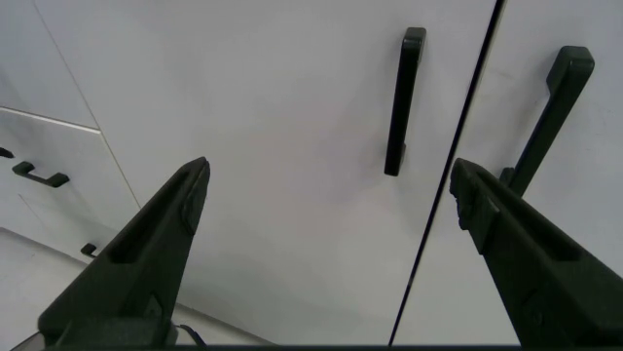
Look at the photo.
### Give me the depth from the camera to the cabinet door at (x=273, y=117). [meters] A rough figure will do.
0.28 meters, roughly.

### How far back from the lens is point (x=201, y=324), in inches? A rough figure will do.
That's 26 inches.

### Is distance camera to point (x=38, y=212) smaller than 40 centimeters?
No

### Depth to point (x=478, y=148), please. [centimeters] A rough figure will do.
Its depth is about 22 centimeters.

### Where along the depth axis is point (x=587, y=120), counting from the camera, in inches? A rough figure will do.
Roughly 7 inches.

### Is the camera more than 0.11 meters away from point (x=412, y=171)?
Yes

